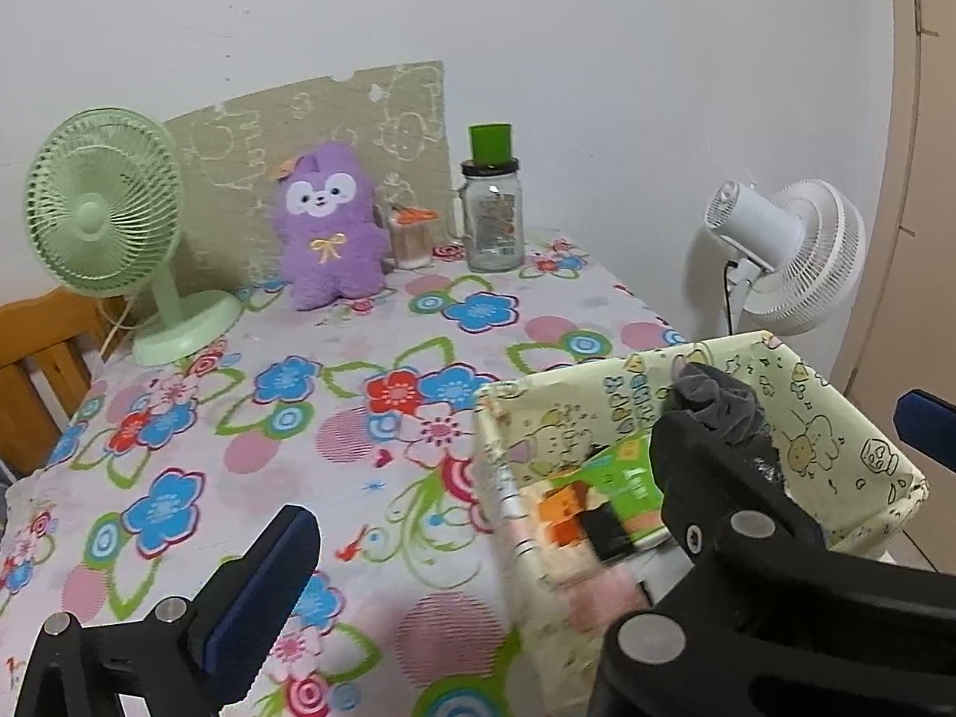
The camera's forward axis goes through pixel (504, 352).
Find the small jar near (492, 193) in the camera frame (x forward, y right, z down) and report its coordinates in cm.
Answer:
(53.7, -2.4, -21.7)
